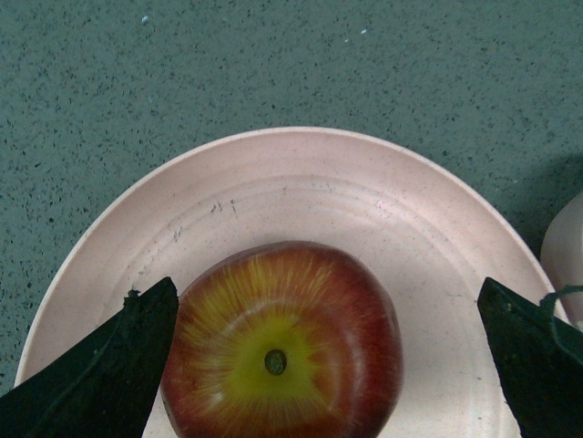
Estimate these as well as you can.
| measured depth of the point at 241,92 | 21.1 cm |
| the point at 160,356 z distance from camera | 8.9 cm |
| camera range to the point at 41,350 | 14.4 cm |
